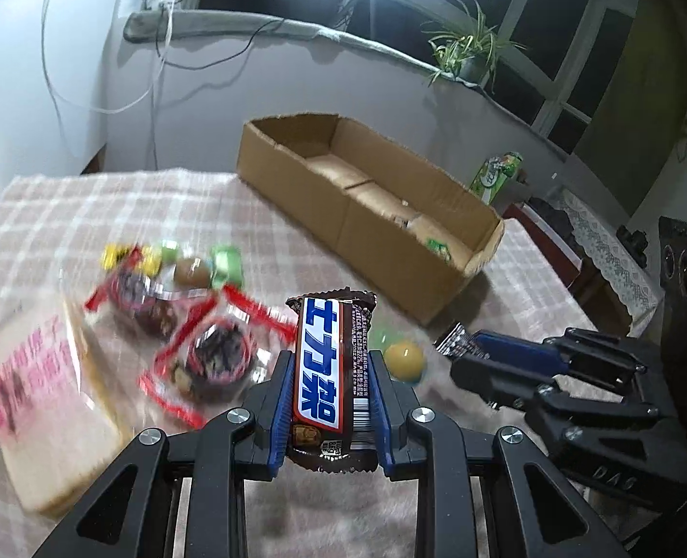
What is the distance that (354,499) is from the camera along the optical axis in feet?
0.410

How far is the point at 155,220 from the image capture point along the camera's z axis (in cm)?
21.1

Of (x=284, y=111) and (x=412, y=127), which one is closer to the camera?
(x=284, y=111)

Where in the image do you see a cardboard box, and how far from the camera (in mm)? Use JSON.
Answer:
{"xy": [452, 271], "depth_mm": 190}

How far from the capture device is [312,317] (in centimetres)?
11.8

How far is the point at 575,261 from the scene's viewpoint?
0.754 m

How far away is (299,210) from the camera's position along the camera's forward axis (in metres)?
0.254

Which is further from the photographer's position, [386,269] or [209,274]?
[386,269]

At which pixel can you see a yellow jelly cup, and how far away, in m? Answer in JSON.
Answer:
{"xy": [404, 358], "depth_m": 0.186}

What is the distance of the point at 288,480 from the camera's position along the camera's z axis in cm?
12.3

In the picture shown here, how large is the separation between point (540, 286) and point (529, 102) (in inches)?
77.15

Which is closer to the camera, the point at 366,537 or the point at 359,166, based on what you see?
the point at 366,537

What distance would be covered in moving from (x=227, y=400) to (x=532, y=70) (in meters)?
2.223

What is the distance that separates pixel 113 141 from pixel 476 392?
0.809 m

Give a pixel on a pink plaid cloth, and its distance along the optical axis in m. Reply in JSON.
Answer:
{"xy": [95, 204], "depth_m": 0.197}

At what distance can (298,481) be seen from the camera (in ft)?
0.407

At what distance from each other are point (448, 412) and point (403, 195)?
0.267 metres

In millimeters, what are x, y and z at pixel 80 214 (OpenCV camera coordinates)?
(-235, -60, 183)

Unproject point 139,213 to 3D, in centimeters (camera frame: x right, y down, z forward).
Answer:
(-17.7, -5.8, 20.9)

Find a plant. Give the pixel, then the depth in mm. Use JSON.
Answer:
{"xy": [467, 49], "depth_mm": 528}

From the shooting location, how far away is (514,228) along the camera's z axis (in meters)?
0.462

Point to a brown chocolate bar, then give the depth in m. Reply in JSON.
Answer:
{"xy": [329, 373], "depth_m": 0.105}

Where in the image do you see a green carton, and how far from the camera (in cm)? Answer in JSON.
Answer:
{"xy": [496, 175], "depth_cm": 83.0}
